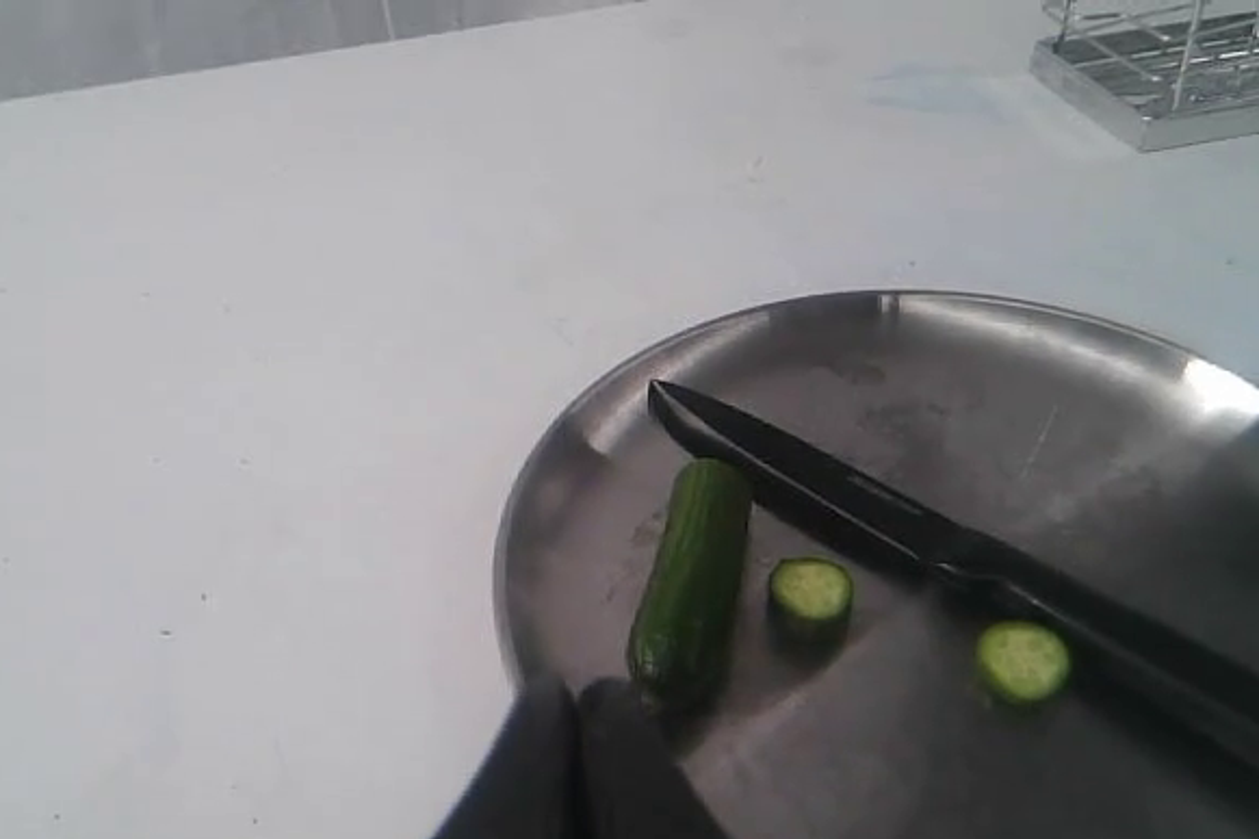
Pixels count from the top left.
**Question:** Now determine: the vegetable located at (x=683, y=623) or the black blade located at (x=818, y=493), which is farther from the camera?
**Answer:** That would be the black blade.

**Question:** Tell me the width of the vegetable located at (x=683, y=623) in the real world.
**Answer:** 0.025 m, roughly.

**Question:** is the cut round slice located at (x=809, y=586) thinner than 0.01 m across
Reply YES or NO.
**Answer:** NO

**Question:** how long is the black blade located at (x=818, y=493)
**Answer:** I make the black blade located at (x=818, y=493) about 0.105 m.

